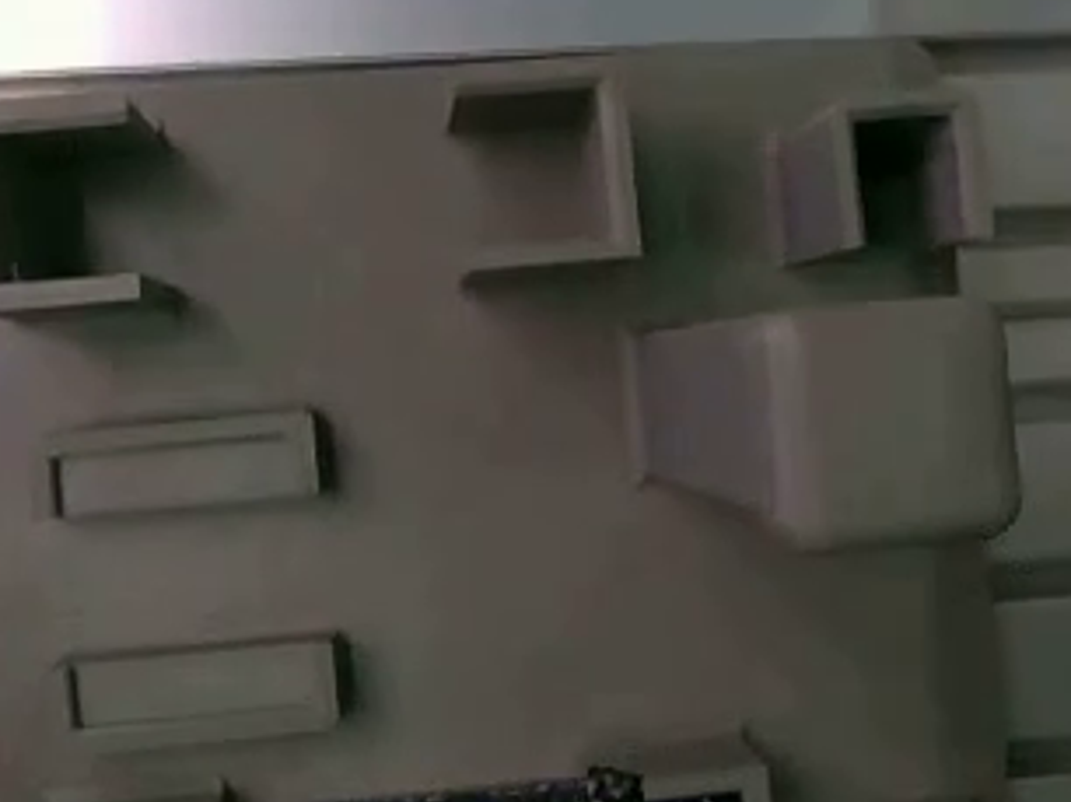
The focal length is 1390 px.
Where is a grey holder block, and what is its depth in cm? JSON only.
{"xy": [852, 425], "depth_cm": 16.2}
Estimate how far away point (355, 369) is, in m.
0.29
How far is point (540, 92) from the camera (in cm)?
26.5
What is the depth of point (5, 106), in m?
0.26
